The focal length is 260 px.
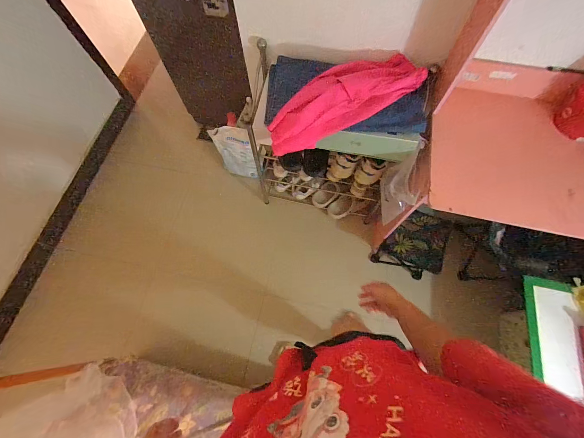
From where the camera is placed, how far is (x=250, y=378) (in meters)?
1.160

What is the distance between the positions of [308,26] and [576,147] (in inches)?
36.04

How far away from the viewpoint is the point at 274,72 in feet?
2.671

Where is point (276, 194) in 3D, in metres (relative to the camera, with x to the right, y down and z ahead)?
(-0.086, -0.135, 1.451)

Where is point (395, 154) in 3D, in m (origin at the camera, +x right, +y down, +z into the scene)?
(0.320, -0.199, 0.801)

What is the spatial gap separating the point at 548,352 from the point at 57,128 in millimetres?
2295

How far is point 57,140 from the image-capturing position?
4.383 ft

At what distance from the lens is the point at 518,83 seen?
2.916ft

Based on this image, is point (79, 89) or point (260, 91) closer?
point (260, 91)

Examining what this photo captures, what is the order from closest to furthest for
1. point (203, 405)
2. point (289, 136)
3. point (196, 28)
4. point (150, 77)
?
point (289, 136) < point (203, 405) < point (196, 28) < point (150, 77)

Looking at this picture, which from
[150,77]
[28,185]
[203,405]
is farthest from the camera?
[150,77]

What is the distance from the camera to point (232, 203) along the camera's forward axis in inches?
66.44

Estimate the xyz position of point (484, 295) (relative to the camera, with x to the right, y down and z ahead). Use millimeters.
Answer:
(857, 340, 1152)

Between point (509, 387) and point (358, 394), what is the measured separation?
0.167 meters

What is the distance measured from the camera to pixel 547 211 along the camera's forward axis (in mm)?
945

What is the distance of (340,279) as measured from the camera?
1.439m

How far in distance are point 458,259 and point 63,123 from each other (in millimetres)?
2101

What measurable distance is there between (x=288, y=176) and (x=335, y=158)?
39.6cm

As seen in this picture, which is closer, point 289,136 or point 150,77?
point 289,136

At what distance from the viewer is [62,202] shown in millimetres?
1398

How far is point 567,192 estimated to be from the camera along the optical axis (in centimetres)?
85.9

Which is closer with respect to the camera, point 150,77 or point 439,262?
point 439,262

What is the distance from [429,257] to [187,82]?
146.3cm
